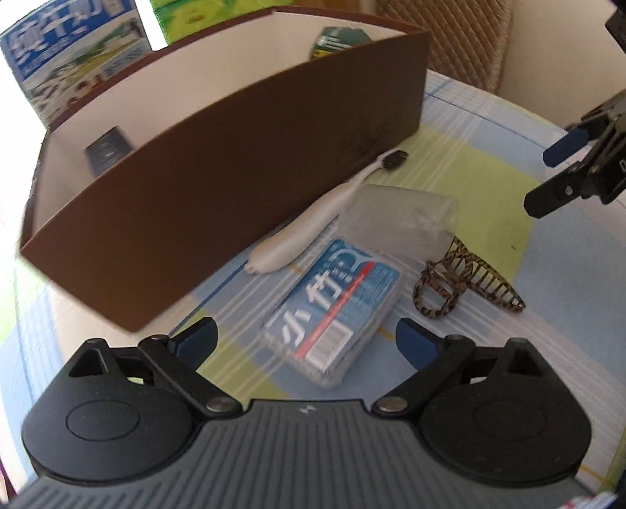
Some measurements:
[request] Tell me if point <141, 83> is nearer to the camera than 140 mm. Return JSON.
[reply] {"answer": false}
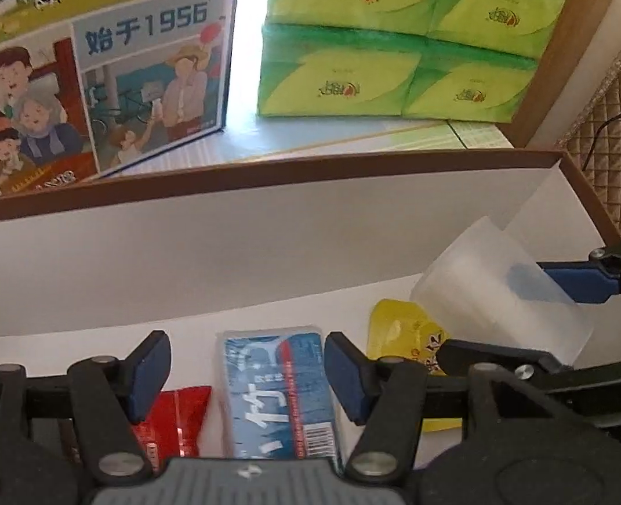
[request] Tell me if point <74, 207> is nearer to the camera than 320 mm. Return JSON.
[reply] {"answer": true}
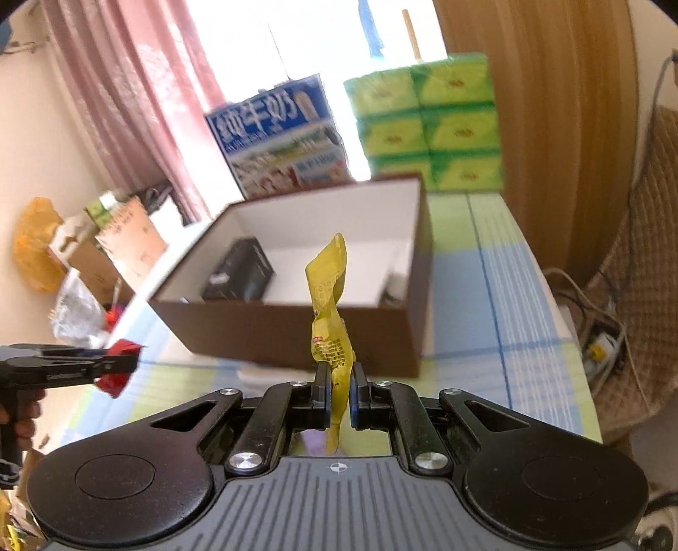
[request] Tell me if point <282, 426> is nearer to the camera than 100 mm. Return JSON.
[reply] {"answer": true}
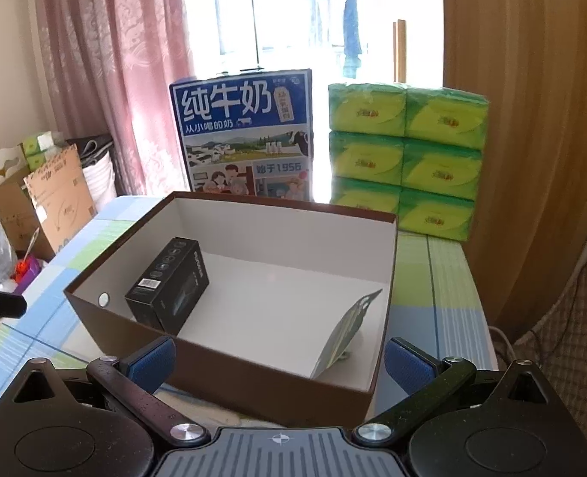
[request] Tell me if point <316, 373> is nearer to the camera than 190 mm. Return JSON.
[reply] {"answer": false}
